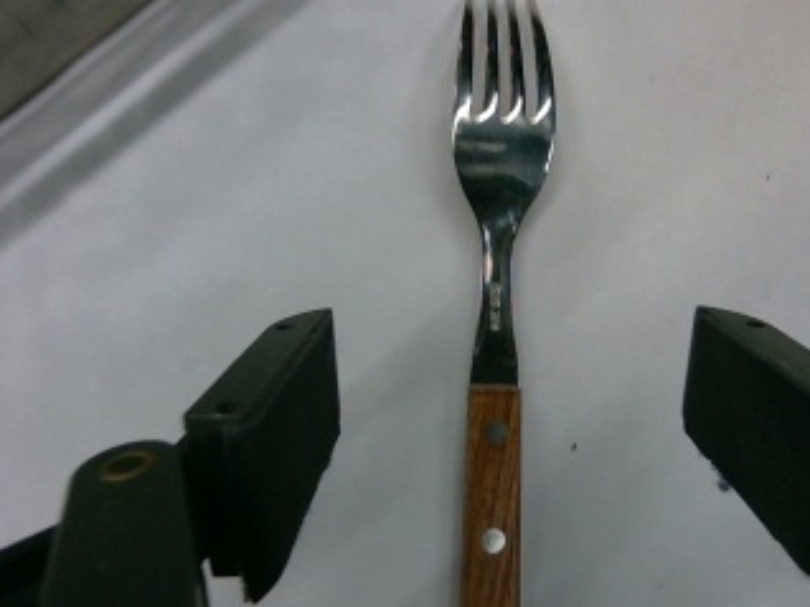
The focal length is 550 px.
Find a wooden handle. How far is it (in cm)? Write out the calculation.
Location: (491, 509)
Edges: (465, 497), (519, 497)
Size in the image = 519 - 465 = 54 px
Real size ≈ 1.3 cm
Distance = focal length * real size / size in the image = 550 * 1.3 / 54 = 13.2 cm
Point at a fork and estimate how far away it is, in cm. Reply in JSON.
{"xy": [501, 133], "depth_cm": 13.8}
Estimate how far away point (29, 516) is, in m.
0.138
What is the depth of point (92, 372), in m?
0.140
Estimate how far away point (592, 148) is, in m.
0.149
